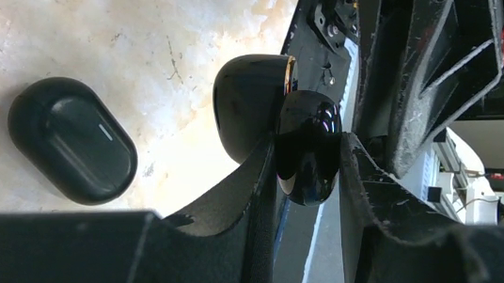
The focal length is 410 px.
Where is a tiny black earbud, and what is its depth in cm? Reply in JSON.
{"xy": [310, 125], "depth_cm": 12.7}
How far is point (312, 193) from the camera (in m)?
0.135
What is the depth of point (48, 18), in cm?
19.4
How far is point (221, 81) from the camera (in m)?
0.144
